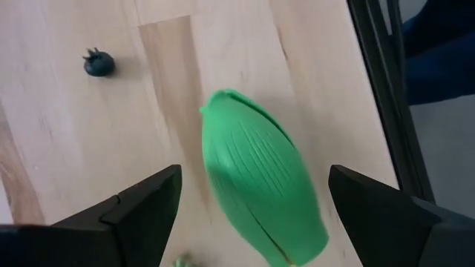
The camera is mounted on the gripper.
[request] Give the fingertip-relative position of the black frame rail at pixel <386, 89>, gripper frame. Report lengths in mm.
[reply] right by 90 millimeters, up by 29 millimeters, forward by 68 millimeters
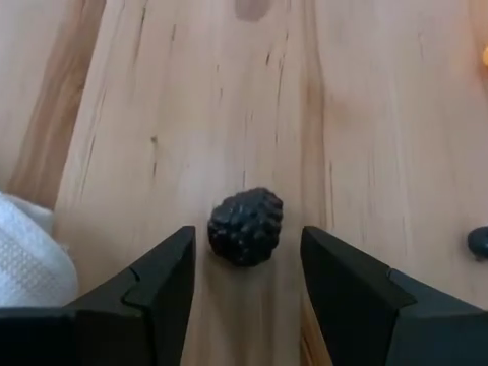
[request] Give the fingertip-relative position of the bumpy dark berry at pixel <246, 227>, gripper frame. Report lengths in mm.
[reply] left by 3 millimeters, up by 8 millimeters, back by 3 millimeters
